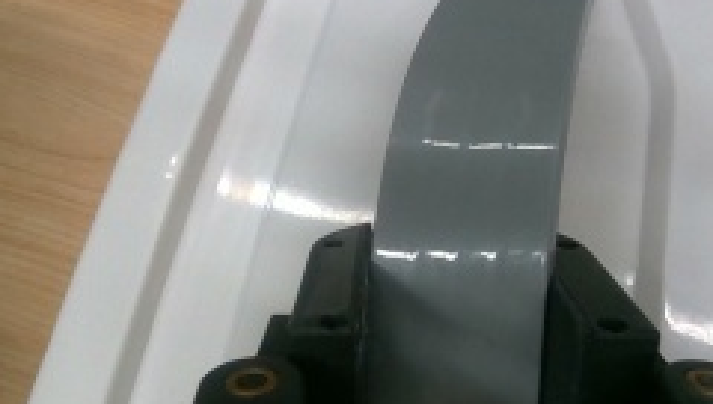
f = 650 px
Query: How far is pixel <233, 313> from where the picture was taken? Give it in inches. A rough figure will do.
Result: Approximately 7 inches.
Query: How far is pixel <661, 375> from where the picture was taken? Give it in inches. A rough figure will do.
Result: Approximately 3 inches.
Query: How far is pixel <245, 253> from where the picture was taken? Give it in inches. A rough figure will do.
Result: Approximately 7 inches.
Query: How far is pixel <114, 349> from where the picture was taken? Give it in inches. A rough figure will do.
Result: Approximately 7 inches.
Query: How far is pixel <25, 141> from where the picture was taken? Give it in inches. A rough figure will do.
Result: Approximately 8 inches.
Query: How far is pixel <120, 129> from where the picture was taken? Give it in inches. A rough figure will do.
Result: Approximately 8 inches.
